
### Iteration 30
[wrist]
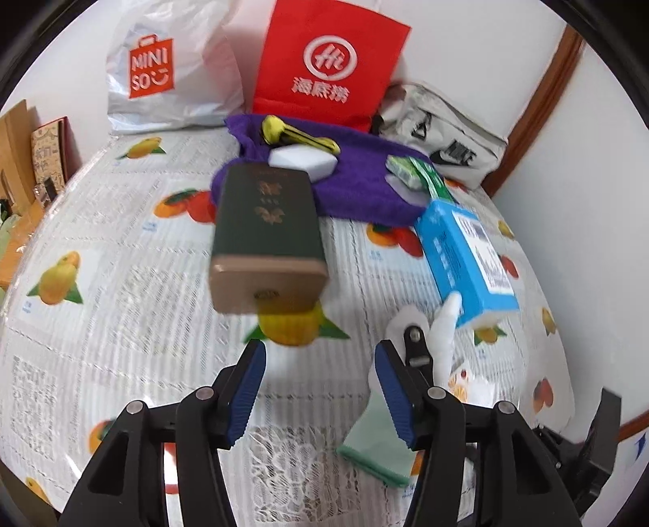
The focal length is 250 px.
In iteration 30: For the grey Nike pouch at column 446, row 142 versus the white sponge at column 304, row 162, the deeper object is the grey Nike pouch.
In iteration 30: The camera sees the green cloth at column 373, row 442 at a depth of 156 millimetres.

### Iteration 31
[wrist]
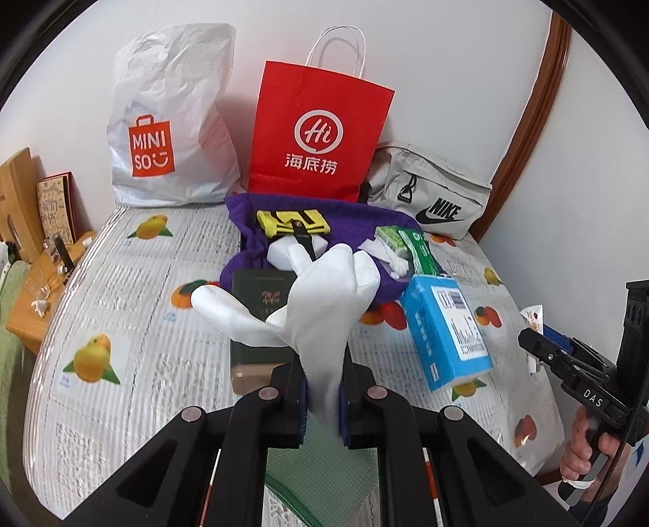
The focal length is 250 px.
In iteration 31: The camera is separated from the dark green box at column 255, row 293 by 243 millimetres.
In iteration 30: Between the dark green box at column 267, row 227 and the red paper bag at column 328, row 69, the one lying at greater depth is the red paper bag.
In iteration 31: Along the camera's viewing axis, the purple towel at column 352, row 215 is 481 millimetres out.
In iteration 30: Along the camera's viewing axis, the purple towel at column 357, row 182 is 338 millimetres out.
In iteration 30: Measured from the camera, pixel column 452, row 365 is 219 millimetres away.
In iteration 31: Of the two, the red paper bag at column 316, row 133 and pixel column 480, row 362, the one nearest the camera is pixel column 480, row 362.
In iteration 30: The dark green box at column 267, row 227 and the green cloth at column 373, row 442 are 176 millimetres apart.
